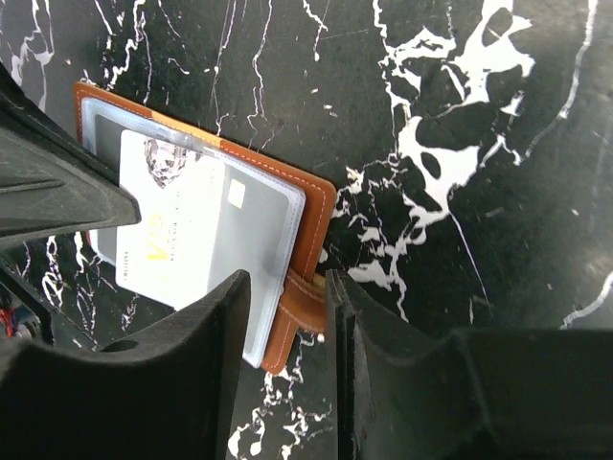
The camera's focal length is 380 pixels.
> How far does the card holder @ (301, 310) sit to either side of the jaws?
right by 0.5 cm
